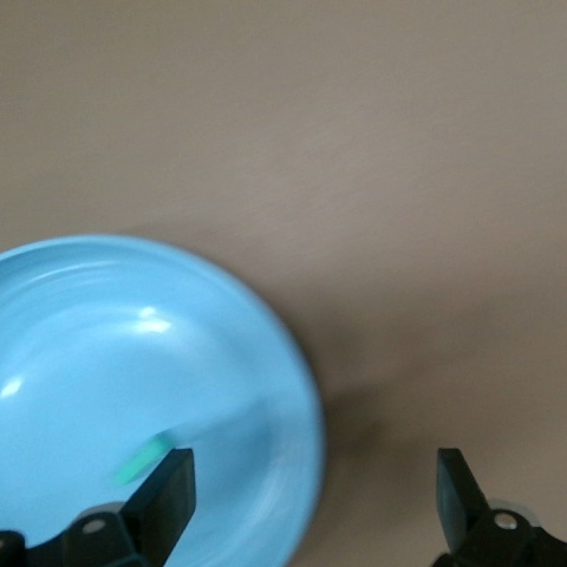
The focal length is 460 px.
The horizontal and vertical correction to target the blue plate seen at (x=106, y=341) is 10.7 centimeters to the left and 3.1 centimeters up.
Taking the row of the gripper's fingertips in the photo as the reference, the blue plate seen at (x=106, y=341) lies above it.
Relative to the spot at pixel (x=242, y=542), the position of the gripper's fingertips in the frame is higher.
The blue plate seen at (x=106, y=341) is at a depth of 22.3 centimeters.
